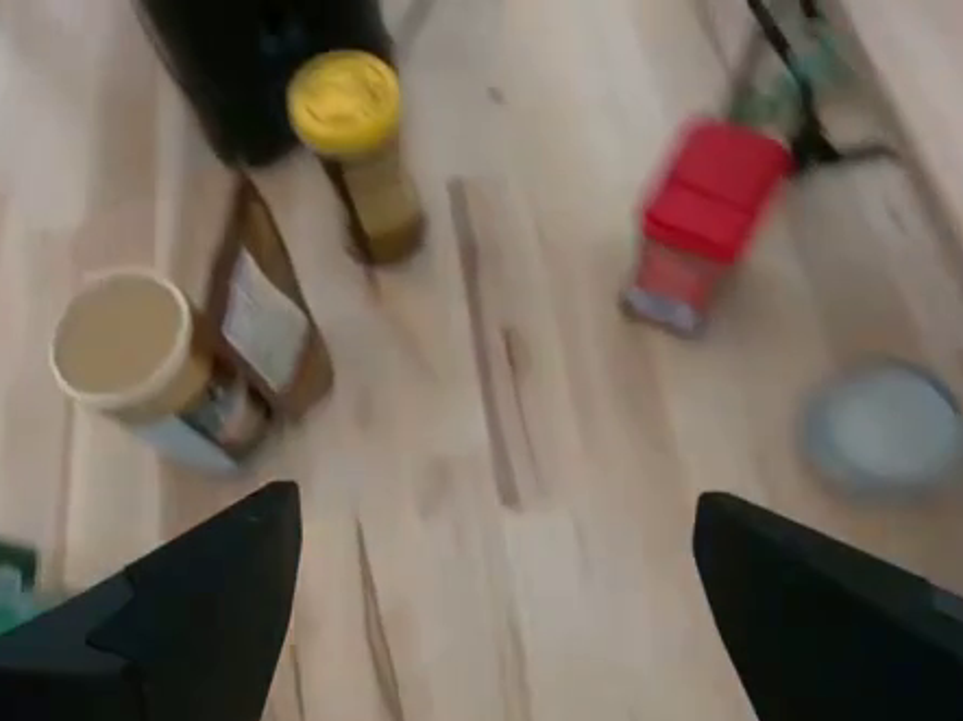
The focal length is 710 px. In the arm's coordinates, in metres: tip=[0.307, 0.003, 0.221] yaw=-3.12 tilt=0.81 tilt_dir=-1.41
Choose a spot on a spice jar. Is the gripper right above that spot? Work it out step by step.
Spice jar: pixel (343, 88)
Going straight down, the gripper lands at: (533, 657)
Offset right in the image ≈ -0.068 m
Offset up in the image ≈ 0.221 m
Image right, in the arm's axes = (cos(yaw), sin(yaw)) = (cos(-3.12), sin(-3.12)) = (-1.000, -0.022)
Image up, in the arm's axes = (-sin(yaw), cos(yaw)) = (0.022, -1.000)
Move = offset right · image right + offset up · image up = -0.068 · (-1.000, -0.022) + 0.221 · (0.022, -1.000) = (0.073, -0.220) m
Target = tip + move = (0.307, 0.003) + (0.073, -0.220) = (0.380, -0.217) m
Distance to move = √(0.073² + (-0.220)²) = 0.232 m
Lined up (within 0.02 m)? 0.232 ≥ 0.02, so no
